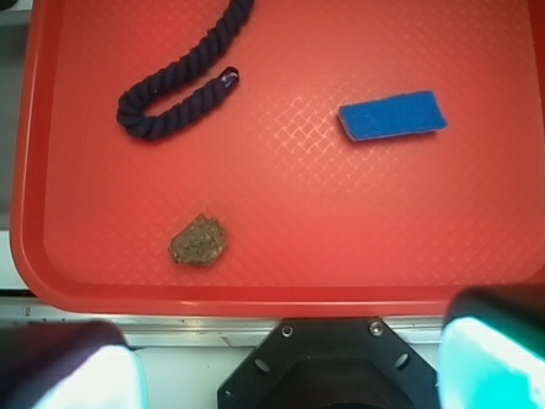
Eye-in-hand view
How far is point (442, 1) from where the picture was taken (centimetres)? Digits only.
=> 30.0
Give a pixel on a blue sponge, and its distance along the optical axis in centimetres.
=> (393, 117), 28.1 cm
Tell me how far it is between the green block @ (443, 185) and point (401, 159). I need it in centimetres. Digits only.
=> no green block in this image
what is distance of the brown rock @ (199, 241) to the camera
I need it in centimetres. Digits only.
=> 27.3
